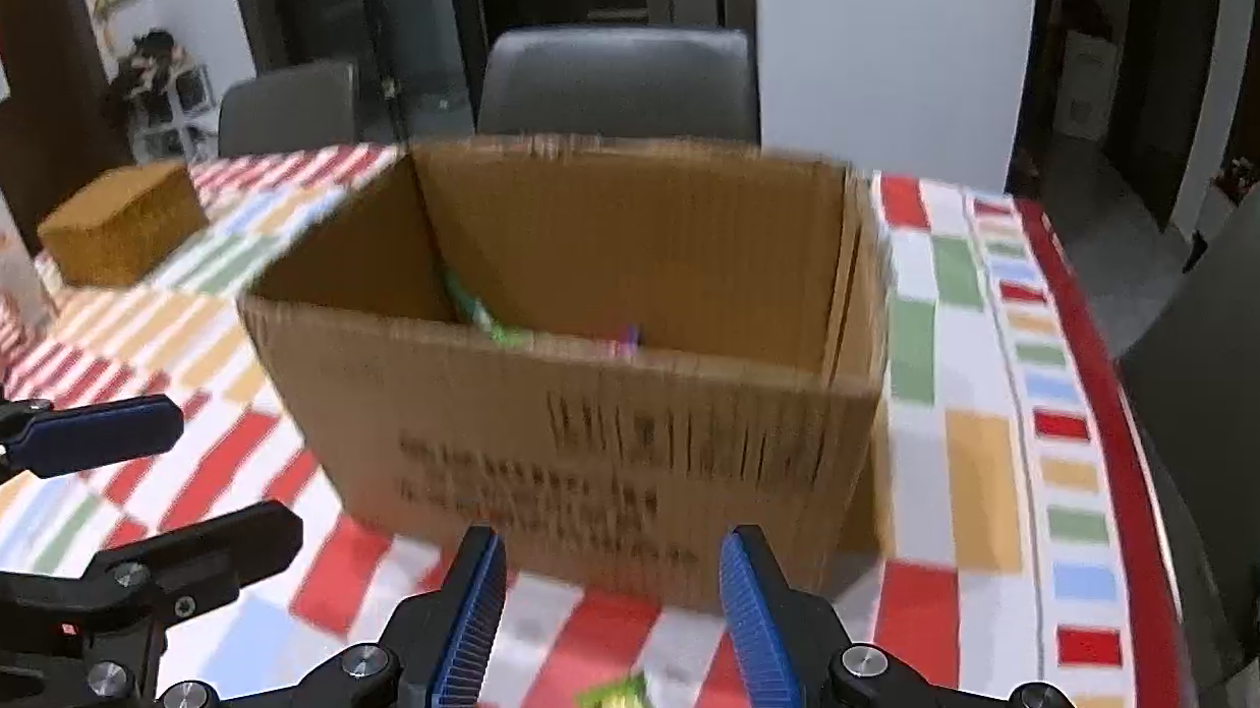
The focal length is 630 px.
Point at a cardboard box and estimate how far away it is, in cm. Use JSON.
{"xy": [612, 473], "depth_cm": 20.2}
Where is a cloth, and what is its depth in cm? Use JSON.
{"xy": [1024, 565], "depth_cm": 25.6}
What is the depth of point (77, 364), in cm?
47.0
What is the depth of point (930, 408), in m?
0.341
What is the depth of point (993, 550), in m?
0.266
